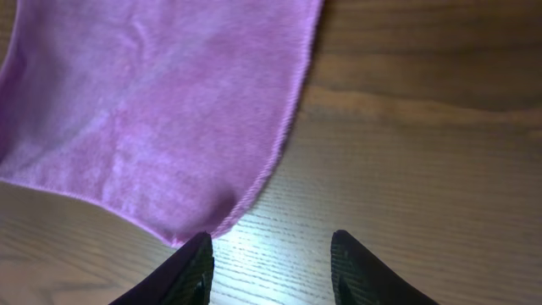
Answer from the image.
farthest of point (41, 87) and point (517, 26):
point (41, 87)
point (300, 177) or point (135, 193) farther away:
point (135, 193)
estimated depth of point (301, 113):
8.0in
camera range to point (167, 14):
9.0in
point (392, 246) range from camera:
7.6in
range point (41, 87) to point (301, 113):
10.4in
